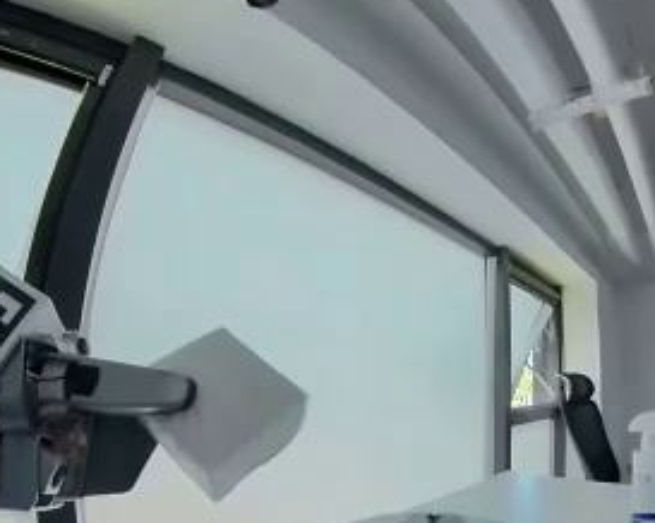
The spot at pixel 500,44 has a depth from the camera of 0.91 m.
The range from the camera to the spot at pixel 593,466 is 1.18 m.
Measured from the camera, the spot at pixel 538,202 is 1.50 m away.
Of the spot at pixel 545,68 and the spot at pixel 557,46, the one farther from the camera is the spot at pixel 557,46.
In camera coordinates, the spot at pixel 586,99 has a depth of 0.97 m.
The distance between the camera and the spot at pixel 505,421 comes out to 1.48 m.
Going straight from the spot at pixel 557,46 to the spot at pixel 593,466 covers 2.10 m.
